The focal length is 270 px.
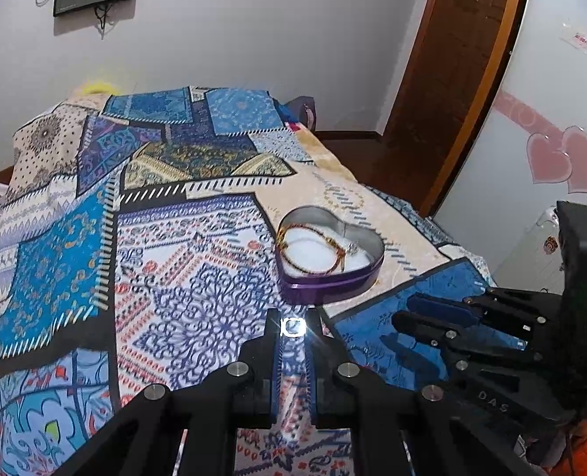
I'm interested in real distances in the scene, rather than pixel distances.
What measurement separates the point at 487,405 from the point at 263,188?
0.33 metres

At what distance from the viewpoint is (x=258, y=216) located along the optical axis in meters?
0.31

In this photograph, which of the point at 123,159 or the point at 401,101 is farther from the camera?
the point at 401,101

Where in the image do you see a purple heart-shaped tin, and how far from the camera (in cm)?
[330,280], 21.0 cm

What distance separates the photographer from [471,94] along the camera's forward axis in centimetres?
130.7

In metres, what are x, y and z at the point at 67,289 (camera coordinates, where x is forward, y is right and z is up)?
(0.174, -0.200, -0.043)

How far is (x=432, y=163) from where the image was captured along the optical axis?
68.95 inches

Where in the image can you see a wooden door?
(449,75)

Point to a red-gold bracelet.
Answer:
[316,247]

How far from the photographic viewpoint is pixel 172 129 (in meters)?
0.60

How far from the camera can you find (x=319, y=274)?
0.22 m

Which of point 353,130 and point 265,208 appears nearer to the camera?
point 265,208

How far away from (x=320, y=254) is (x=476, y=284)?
190 millimetres

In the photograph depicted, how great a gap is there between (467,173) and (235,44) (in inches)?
52.43

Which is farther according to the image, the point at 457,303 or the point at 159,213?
the point at 159,213

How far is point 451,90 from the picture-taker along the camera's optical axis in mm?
1430

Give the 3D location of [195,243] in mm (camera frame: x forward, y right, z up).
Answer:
(266, -101, -5)

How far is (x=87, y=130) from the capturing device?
409mm

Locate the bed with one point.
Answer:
[74,274]

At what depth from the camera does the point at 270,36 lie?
1.20 metres

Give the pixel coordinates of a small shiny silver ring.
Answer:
(293, 327)

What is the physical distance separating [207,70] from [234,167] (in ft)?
3.98
